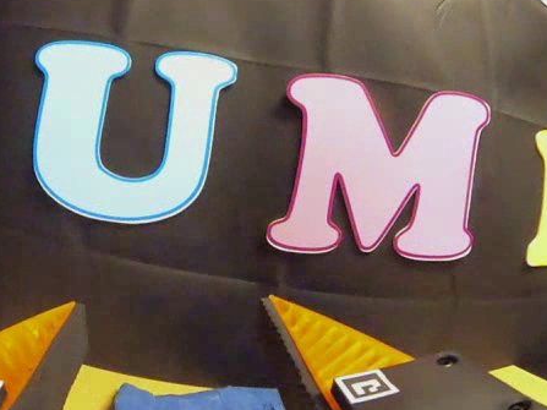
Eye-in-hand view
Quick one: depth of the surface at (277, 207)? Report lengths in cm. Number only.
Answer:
57.6
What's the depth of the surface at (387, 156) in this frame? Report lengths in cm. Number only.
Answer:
57.9
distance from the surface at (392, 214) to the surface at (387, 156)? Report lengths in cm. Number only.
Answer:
10.0
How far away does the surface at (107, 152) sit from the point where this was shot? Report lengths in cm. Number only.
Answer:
54.7
